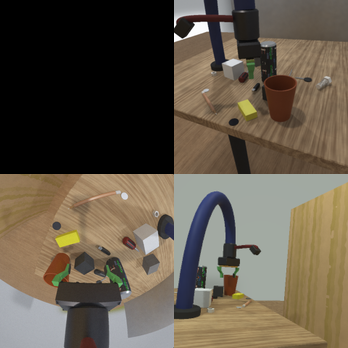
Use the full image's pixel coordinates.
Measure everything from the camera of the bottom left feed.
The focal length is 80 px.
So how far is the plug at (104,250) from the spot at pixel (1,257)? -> 281.4 centimeters
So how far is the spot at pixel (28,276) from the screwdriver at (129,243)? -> 255.0 centimeters
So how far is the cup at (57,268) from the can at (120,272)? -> 17.0 centimeters
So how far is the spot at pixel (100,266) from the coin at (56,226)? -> 20.7 centimeters
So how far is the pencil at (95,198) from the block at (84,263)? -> 17.2 centimeters
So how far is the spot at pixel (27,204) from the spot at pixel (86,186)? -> 56.6 centimeters
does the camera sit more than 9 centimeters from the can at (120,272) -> yes
